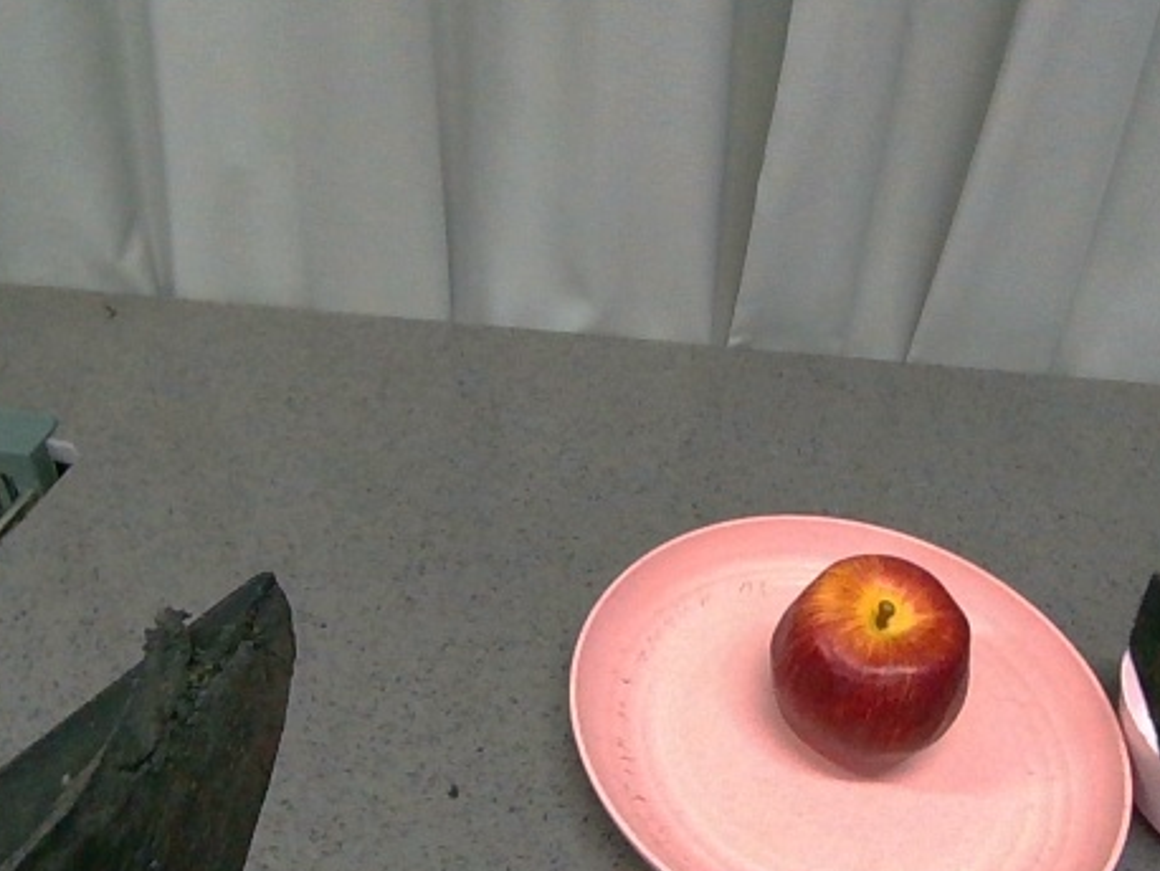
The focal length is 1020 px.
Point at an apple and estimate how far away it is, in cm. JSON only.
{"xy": [872, 641], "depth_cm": 38.8}
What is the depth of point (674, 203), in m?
0.678
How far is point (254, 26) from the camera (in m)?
0.641
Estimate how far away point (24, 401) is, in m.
0.637
